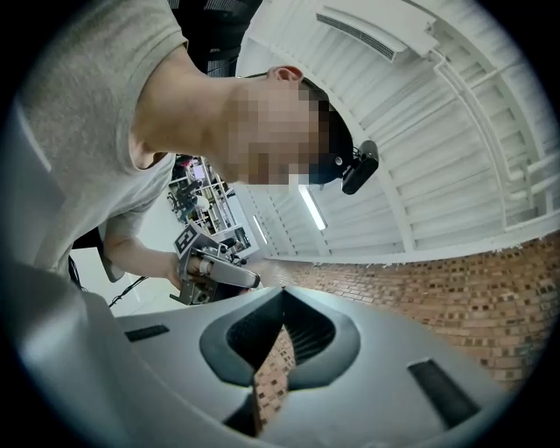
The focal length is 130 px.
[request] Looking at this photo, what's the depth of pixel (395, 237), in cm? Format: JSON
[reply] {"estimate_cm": 144.2}
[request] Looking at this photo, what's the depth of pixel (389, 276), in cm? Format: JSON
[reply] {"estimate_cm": 105.4}
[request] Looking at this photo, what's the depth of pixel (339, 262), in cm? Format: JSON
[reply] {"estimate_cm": 198.7}
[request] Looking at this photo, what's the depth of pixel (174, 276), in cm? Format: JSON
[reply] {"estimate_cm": 20.4}
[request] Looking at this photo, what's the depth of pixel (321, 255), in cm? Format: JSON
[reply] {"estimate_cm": 290.1}
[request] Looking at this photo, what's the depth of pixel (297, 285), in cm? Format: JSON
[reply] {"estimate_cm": 188.6}
